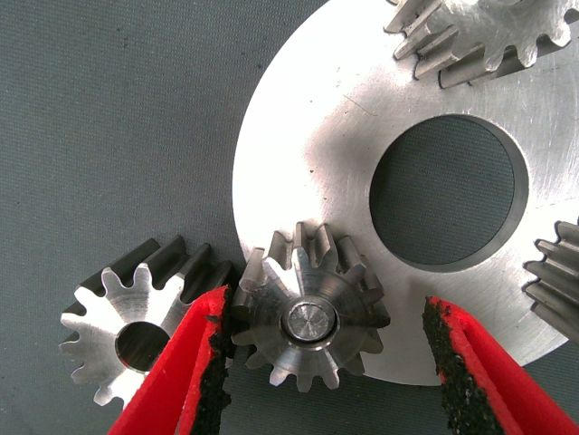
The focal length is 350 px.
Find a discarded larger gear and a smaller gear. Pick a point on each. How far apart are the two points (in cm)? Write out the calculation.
Discarded larger gear: pixel (308, 298), depth ≈ 8.6 cm
Smaller gear: pixel (123, 321), depth ≈ 9.5 cm
Offset across the image ≈ 5.0 cm
Depth offset = 9.5 − 8.6 = 0.9 cm
Total distance = √(offset across the image² + depth offset²) = √(5.0² + 0.9²) = 5.1 cm
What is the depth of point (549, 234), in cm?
11.3
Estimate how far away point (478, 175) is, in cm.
11.5
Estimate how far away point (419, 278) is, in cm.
11.9
